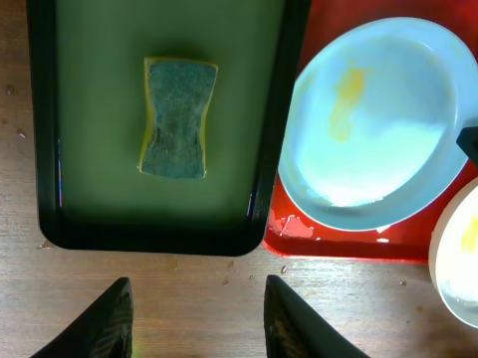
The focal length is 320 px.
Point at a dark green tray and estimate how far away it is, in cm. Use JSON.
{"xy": [176, 229], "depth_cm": 30.7}
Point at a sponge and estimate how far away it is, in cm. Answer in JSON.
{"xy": [178, 79], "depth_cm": 24.1}
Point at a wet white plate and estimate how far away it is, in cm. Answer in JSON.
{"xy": [386, 99], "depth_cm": 28.9}
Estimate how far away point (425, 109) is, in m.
0.296
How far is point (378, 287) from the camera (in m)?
0.369
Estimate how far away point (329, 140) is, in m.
0.297
